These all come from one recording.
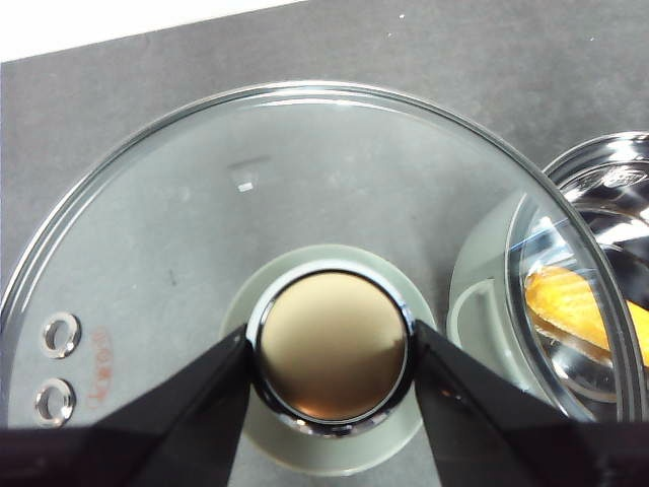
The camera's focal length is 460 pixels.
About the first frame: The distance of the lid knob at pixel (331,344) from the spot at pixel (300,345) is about 0.007 meters.
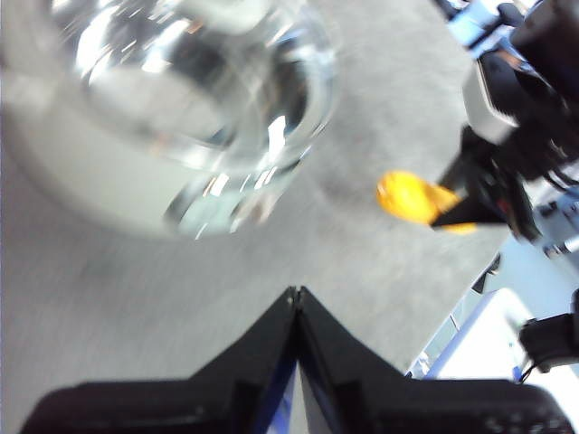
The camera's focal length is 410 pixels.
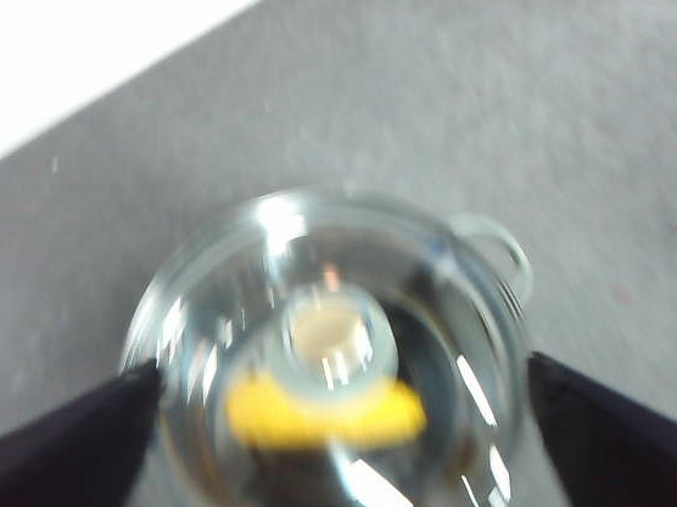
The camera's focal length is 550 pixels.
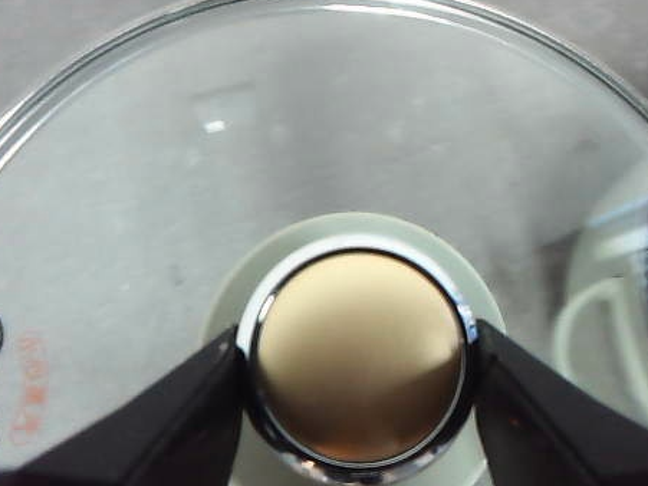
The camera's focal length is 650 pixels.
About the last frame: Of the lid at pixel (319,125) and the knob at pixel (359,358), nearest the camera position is the knob.
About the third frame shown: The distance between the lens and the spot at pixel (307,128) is 0.584 meters.
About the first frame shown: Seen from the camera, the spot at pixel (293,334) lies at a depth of 0.112 meters.
